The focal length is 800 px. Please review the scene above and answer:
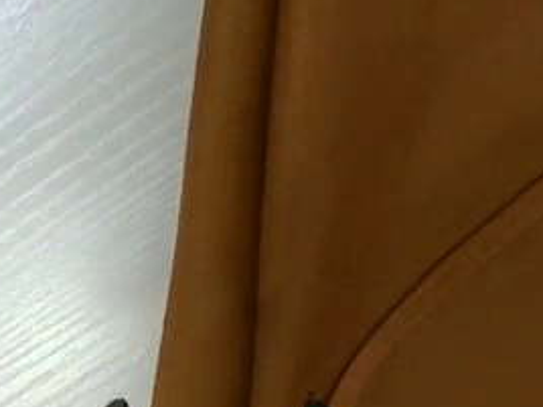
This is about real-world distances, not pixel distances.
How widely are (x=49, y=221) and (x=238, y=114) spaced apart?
55mm

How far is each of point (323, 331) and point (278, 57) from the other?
0.066 metres

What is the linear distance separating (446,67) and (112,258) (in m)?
0.091

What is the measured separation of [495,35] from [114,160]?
92 millimetres

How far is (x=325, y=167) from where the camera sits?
7.13 inches

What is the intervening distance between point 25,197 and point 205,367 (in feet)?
0.196

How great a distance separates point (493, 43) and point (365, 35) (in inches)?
1.25

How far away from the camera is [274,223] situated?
181mm

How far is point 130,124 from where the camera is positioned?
0.617 ft

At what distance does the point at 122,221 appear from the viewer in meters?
0.193

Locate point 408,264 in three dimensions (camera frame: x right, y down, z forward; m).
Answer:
(0.033, 0.015, 0.197)

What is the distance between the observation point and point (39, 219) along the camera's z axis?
0.624ft

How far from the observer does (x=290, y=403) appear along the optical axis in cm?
19.4

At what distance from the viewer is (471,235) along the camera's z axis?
0.198m

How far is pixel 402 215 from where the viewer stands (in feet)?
0.635

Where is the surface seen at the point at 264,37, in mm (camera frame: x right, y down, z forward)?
(-2, -35, 173)

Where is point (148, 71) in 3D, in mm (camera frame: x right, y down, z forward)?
(-28, -30, 186)

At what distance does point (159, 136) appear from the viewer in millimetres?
189
